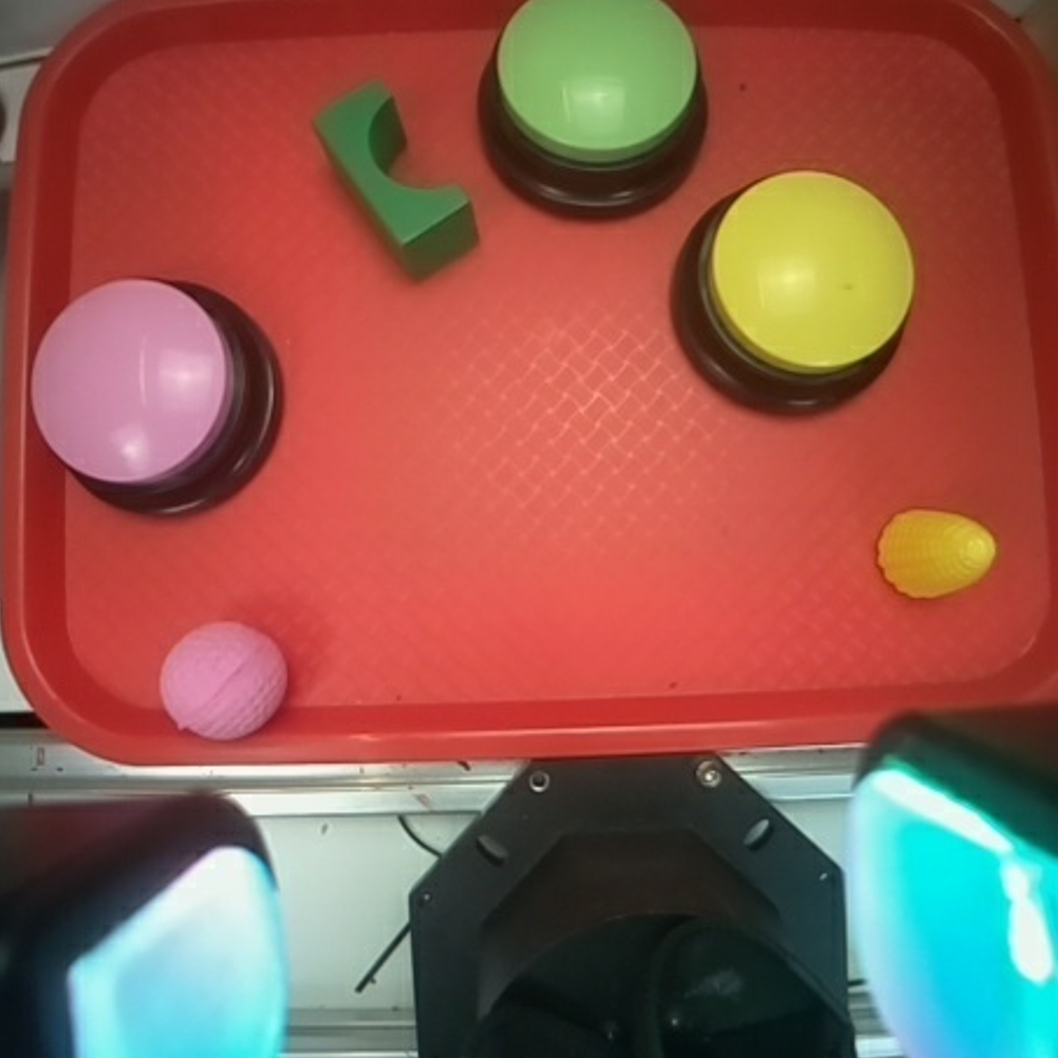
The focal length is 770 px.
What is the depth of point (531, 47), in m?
0.289
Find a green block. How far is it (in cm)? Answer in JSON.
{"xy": [367, 176], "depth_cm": 28.9}
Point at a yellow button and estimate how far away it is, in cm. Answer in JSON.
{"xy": [806, 276], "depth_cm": 28.2}
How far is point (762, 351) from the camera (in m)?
0.288
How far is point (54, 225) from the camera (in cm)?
30.5
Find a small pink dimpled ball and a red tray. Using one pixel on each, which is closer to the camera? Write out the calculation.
Small pink dimpled ball: pixel (225, 680), depth ≈ 26.4 cm
Red tray: pixel (561, 458), depth ≈ 31.5 cm
Compare the depths: 26.4 < 31.5
Closer: small pink dimpled ball
